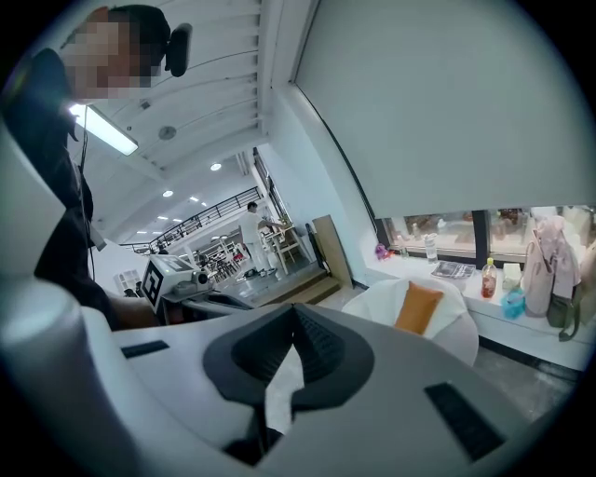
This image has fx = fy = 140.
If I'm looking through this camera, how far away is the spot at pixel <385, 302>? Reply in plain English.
Maybe 82 centimeters.
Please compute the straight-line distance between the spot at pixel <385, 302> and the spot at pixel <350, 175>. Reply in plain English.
The distance is about 115 centimeters.
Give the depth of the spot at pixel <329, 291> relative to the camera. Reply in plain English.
That's 182 centimeters.
